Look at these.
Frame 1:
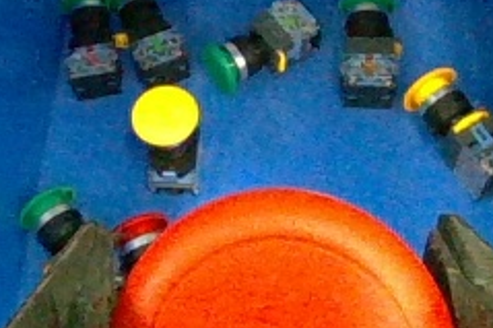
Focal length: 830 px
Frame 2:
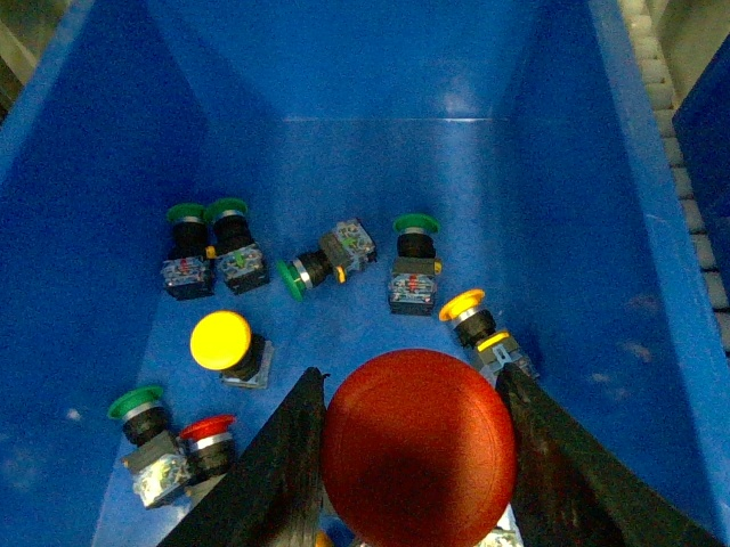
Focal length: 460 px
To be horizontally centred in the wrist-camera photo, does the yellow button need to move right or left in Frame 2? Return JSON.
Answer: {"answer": "right"}
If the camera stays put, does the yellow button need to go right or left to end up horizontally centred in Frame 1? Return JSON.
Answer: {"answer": "right"}
